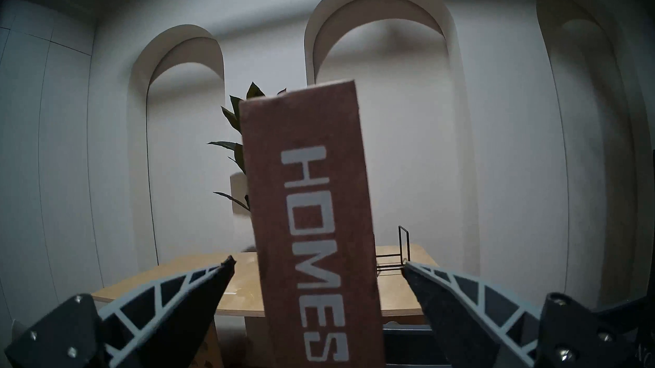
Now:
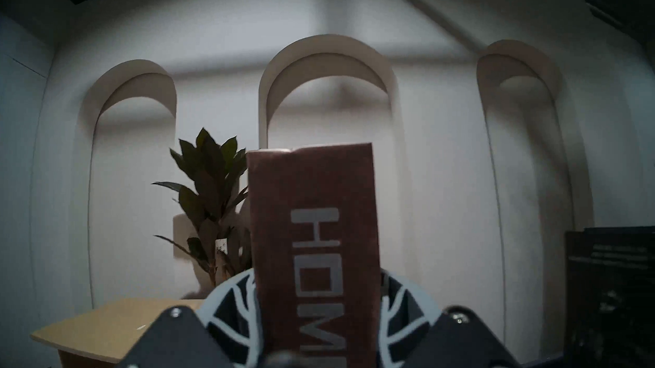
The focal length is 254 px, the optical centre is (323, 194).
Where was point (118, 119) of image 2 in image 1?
[167, 86]
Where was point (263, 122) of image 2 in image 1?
[311, 74]
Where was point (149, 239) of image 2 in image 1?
[210, 197]
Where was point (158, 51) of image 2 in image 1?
[200, 14]
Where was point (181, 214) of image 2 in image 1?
[238, 172]
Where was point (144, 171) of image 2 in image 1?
[199, 135]
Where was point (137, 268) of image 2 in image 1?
[200, 226]
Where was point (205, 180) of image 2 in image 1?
hidden
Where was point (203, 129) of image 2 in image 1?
[253, 84]
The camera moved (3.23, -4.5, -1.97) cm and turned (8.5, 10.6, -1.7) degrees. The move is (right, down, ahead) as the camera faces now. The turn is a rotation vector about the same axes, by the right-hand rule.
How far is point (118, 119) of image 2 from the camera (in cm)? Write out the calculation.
Match in image 1: (167, 86)
Lens distortion: too large to triangulate
Estimated depth ≈ 157.6 cm
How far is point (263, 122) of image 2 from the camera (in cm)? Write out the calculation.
Match in image 1: (311, 74)
Lens distortion: small
Corrected for the turn = (311, 74) rotated by (-8.5, -10.6, 1.7) degrees = (268, 114)
Shift in y = 114 − 122 = -8 px, too small to triangulate
Estimated depth ≈ 150.7 cm
